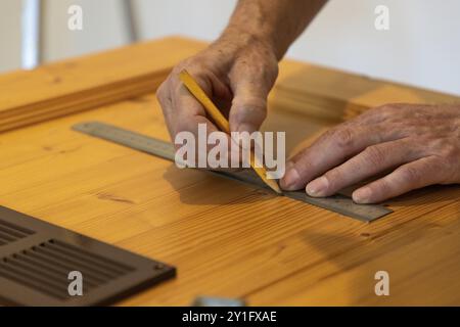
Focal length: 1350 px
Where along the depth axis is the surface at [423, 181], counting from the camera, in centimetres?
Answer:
Somewhere near 100.0 cm.
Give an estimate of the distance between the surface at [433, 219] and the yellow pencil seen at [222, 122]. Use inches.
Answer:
Estimated: 7.0 in.
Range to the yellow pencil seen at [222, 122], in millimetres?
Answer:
Somewhere near 1024 mm.
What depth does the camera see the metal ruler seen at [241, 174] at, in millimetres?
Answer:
Estimated at 1047 mm.
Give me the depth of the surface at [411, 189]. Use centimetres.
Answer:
Close to 99.9 cm.
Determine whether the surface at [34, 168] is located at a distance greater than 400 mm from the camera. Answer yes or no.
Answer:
yes
